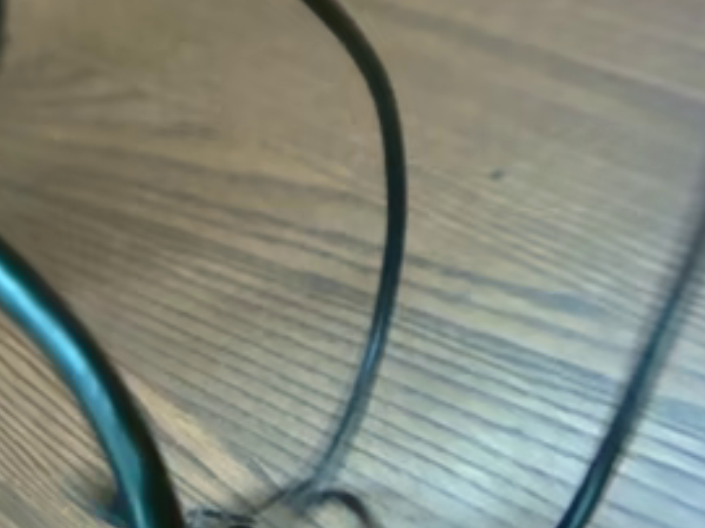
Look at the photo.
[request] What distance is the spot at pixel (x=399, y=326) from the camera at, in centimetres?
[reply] approx. 35.2 cm
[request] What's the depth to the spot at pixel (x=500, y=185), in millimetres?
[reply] approx. 364 mm
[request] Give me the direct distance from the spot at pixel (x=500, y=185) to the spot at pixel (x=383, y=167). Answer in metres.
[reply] approx. 0.050 m
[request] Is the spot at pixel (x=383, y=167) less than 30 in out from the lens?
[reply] yes
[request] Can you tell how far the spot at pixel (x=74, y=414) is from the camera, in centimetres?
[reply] approx. 36.7 cm
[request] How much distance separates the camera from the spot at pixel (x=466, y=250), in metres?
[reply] approx. 0.358 m
